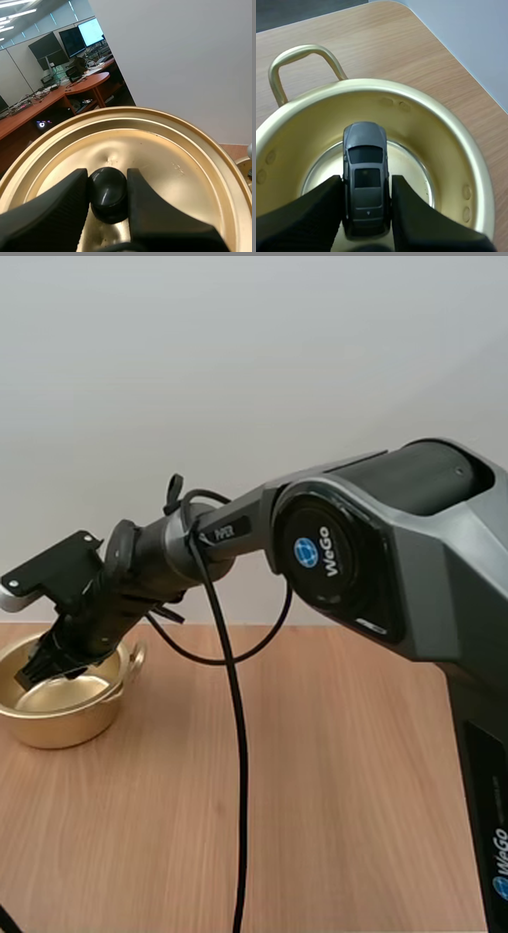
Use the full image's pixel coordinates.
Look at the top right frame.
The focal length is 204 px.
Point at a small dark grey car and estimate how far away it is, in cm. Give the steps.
Position in the image: (366, 181)
Opposite edges: (366, 121), (366, 236)
Size in the image = 236 − 121 = 115 px
True size ≈ 6.3 cm
Depth = focal length × true size ÷ size in the image = 204 × 6.3 ÷ 115 = 11.2 cm
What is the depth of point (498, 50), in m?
0.22
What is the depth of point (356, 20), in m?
0.31
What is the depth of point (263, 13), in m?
1.16
